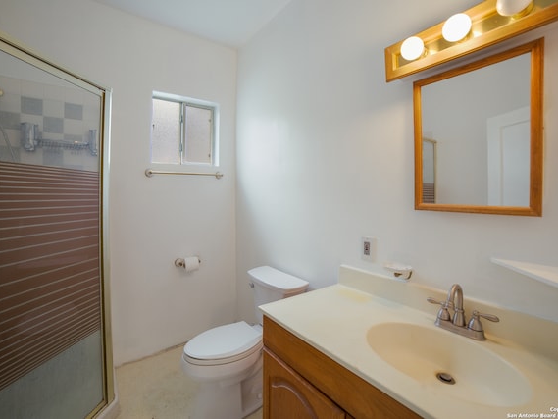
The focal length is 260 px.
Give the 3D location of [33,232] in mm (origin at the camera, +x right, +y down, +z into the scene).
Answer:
(-1079, 100, 1122)

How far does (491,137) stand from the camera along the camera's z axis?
0.90 meters

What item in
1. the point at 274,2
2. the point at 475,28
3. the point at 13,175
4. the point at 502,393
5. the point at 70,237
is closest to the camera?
the point at 502,393

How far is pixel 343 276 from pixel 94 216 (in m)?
1.40

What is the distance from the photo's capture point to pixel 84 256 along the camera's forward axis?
137 cm

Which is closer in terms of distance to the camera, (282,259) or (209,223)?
(282,259)

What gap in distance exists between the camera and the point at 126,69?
1.81 meters

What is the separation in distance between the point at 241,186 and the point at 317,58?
115cm

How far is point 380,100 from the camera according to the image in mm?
1213

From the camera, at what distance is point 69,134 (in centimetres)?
131

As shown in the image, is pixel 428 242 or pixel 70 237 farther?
pixel 70 237

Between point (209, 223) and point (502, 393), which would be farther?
point (209, 223)

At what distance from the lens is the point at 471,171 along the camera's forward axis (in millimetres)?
949

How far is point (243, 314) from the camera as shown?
2.27 meters

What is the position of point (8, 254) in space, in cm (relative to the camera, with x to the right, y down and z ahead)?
(-107, 18, 101)

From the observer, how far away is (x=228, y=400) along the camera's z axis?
4.60 ft

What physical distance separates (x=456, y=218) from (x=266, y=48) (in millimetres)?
1748

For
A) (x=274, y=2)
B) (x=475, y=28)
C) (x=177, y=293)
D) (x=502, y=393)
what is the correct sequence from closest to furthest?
(x=502, y=393) → (x=475, y=28) → (x=274, y=2) → (x=177, y=293)

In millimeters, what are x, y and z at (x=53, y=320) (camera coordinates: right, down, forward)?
(-1068, 525, 1208)

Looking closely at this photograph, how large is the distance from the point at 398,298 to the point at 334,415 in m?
0.55

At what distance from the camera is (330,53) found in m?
1.44

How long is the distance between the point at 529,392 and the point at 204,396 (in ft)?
4.51

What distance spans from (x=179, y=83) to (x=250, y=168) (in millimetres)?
856
